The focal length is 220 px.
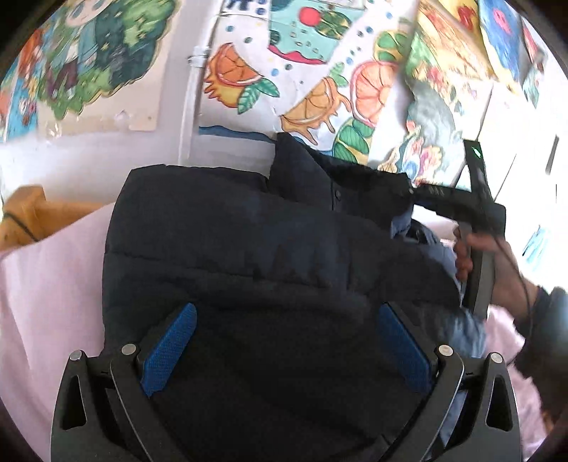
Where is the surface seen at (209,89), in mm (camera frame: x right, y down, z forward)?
(-111, -211, 249)

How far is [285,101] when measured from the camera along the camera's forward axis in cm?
29.5

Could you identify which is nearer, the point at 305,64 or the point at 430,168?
the point at 305,64

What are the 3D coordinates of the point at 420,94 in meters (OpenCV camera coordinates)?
(0.234, -0.250, 0.271)

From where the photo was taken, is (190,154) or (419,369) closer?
(419,369)

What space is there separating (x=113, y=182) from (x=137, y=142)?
0.250 feet

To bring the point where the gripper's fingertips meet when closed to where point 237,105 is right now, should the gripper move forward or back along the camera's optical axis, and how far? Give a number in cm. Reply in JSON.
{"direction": "forward", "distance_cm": 14.4}

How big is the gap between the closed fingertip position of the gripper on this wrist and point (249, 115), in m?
0.274

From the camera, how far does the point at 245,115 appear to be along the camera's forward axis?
28.7 centimetres

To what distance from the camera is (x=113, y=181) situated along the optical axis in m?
0.257

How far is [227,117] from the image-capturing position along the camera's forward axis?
278 mm

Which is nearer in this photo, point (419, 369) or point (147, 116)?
point (419, 369)

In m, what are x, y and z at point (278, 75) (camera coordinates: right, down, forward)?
(-0.014, -0.245, 0.267)

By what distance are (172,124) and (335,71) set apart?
26.7 centimetres

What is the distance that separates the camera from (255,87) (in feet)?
0.883

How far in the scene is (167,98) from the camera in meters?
0.232

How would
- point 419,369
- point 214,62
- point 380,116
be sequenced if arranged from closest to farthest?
point 419,369, point 214,62, point 380,116

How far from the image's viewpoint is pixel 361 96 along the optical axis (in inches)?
12.10

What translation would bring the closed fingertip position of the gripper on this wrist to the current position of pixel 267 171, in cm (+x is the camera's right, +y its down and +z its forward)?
(-3.1, -13.8, 20.7)

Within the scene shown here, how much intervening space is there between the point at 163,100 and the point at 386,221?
1.154ft

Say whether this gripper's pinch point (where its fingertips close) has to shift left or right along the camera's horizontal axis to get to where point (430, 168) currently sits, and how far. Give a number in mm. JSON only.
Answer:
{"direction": "right", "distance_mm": 346}

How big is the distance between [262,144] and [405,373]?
0.329 metres

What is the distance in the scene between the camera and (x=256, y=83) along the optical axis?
266 millimetres

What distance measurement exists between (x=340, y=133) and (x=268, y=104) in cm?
13.8

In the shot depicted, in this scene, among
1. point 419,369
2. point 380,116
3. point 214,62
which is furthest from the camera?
point 380,116

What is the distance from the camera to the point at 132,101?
213 mm
